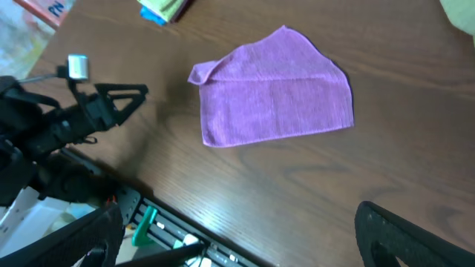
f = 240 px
Question: How wide does the purple cloth at x=276, y=92 measure?
A. 29.8cm
B. 15.3cm
Answer: A.

